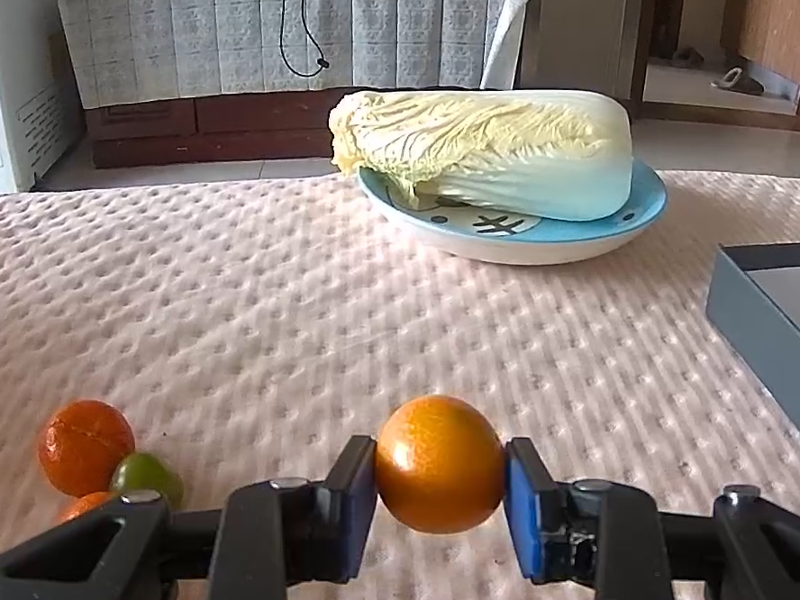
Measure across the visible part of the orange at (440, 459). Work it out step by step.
Real size ≈ 3.1 cm
Endpoints: (440, 395), (440, 532)
Size in the image = 532 − 395 = 137 px
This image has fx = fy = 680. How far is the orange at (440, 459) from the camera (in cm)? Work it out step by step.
Distance from the camera = focal length × real size / size in the image = 680 × 3.1 / 137 = 15.4 cm
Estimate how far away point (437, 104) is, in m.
0.419
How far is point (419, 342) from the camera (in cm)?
33.4
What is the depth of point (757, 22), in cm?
297.8
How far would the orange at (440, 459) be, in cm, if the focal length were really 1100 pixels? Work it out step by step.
Distance from the camera = focal length × real size / size in the image = 1100 × 3.1 / 137 = 24.9 cm
